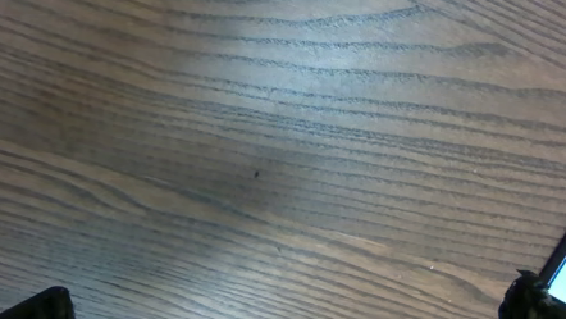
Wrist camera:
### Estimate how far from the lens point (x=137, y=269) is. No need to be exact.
~20 cm.

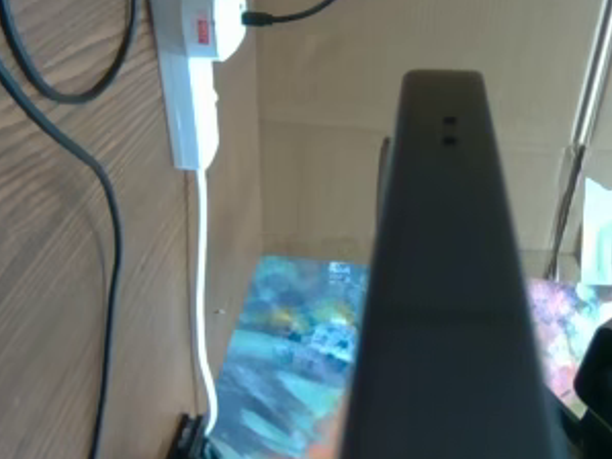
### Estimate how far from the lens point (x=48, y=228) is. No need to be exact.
~37 cm.

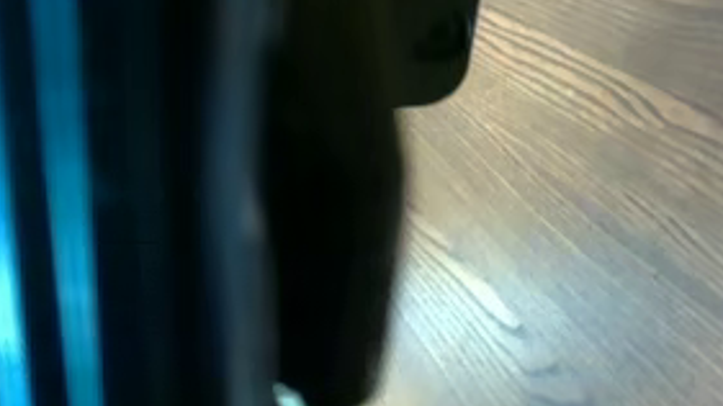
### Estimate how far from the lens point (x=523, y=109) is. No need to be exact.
~52 cm.

